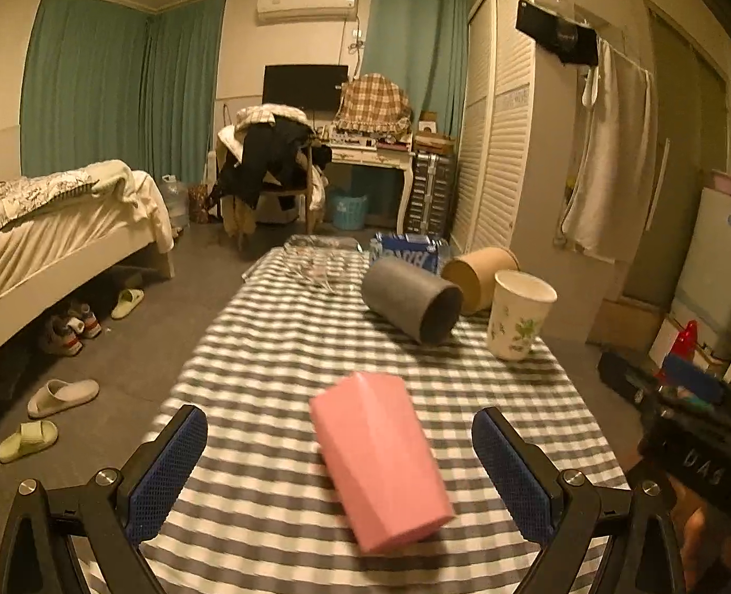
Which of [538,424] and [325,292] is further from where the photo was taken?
[325,292]

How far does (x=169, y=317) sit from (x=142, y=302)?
0.785 ft

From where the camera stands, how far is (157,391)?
0.83 m

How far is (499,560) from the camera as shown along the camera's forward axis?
13.5 centimetres

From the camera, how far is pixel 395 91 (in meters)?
2.27

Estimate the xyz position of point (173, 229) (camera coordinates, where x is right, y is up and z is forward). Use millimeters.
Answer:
(-1450, 535, 2121)

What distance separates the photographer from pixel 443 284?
12.34 inches

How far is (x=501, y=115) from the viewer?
1.55 m

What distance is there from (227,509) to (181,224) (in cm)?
277.7

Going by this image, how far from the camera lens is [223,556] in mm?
122

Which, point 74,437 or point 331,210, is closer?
point 74,437

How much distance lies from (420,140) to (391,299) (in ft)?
7.56

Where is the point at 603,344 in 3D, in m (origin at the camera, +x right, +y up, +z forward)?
(1.324, -0.232, 1.425)

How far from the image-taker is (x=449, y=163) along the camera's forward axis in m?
2.21

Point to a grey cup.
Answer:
(414, 299)

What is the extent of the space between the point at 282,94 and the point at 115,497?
119.31 inches

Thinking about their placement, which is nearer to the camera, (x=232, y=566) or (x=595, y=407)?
(x=232, y=566)

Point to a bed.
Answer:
[35,241]

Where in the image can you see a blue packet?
(403, 254)

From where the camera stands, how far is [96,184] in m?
0.86

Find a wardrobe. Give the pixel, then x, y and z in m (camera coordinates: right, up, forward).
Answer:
(503, 115), at (0.802, 1.037, 1.515)

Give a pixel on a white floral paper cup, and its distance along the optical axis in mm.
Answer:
[519, 315], 300 mm

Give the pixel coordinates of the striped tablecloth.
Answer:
(267, 357)
